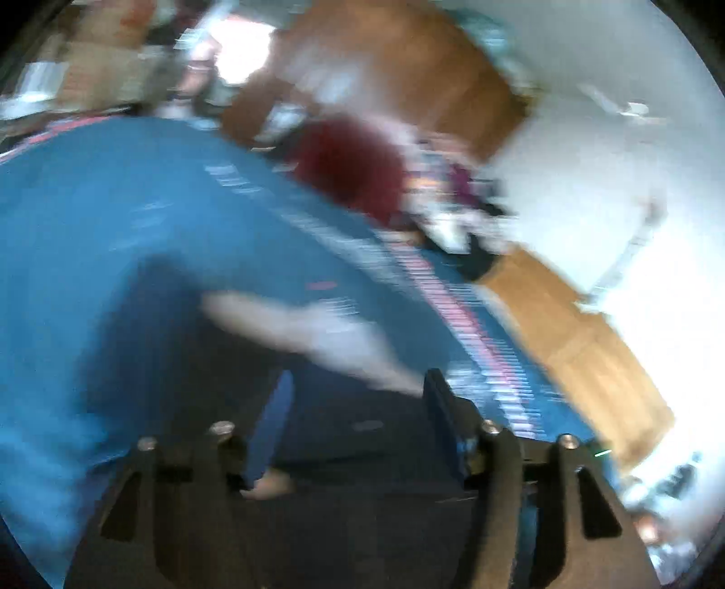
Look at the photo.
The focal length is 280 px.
Looking through the camera, pixel (310, 379) is about thirty-two centimetres away.
Looking through the camera, pixel (196, 218) is about thirty-nine centimetres away.
Looking through the camera, pixel (548, 404) is about seventy centimetres away.
Looking through the camera, pixel (528, 188) is about one hundred sixty-one centimetres away.
